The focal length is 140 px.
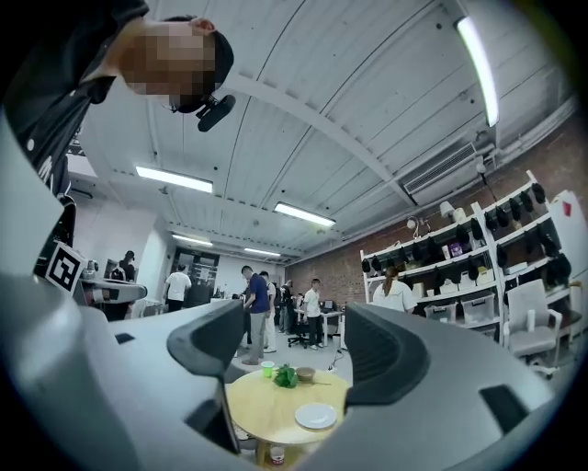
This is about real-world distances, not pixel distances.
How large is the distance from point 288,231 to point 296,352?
3.000m

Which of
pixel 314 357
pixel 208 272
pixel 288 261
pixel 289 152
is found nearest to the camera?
pixel 289 152

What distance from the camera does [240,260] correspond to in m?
5.167

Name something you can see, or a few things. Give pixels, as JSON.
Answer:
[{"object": "table", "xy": [262, 409]}]

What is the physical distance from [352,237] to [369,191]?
1547mm

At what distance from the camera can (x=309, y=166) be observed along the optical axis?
1941 millimetres

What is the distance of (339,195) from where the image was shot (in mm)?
2483

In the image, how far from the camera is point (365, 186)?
2.213 metres

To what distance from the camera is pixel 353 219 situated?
3.227 meters

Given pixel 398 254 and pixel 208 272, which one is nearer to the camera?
pixel 398 254

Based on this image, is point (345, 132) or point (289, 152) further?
point (289, 152)

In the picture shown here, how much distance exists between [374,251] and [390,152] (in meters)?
2.173

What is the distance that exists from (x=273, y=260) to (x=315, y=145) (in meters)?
4.716

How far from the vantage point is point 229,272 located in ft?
15.836

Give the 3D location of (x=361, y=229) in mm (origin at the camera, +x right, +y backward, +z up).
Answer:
(1954, -3674, 131)

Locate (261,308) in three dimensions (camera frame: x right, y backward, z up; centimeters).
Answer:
(-51.8, -216.2, -125.9)

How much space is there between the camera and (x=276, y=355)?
2186mm

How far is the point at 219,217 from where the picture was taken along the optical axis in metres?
3.304
